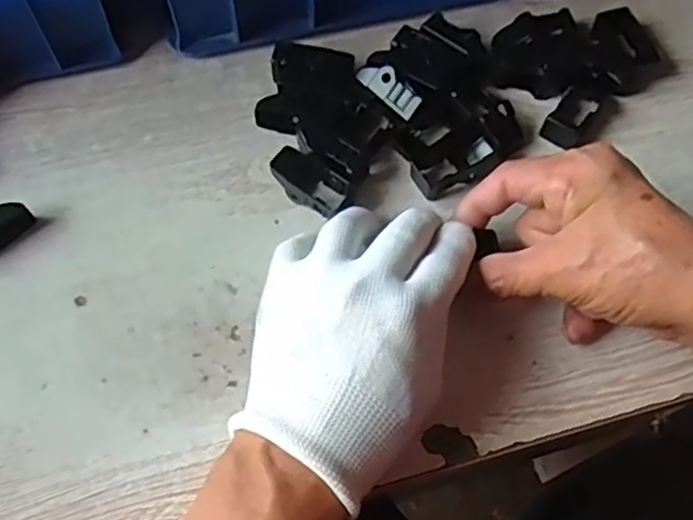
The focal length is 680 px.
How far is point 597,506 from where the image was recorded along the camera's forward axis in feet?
2.14

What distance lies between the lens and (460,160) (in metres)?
0.41

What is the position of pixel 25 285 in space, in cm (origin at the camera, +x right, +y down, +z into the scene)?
(-17.8, 1.4, 36.9)

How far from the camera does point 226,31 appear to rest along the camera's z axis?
433 millimetres

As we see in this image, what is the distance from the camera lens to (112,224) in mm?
388

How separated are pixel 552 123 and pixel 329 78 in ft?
0.44

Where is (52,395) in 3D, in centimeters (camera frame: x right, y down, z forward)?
(-15.2, 7.0, 34.4)

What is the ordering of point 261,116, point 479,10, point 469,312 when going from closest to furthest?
point 469,312 < point 261,116 < point 479,10

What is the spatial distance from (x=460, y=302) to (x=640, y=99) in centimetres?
18.6

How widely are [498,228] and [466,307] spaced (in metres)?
0.05

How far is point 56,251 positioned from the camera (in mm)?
379

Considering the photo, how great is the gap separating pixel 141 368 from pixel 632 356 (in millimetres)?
258

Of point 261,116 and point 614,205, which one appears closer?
point 614,205

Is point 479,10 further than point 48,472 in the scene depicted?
Yes

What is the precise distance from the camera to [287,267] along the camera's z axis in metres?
0.34

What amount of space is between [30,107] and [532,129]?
31.2 cm

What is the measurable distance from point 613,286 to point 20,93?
0.36 m

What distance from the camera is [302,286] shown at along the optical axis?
326 mm

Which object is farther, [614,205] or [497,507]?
[497,507]

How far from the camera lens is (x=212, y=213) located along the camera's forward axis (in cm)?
39.5

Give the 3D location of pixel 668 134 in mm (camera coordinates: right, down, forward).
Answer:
(195, -76, 422)

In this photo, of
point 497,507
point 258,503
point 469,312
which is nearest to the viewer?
point 258,503

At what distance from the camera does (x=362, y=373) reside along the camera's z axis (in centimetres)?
29.2
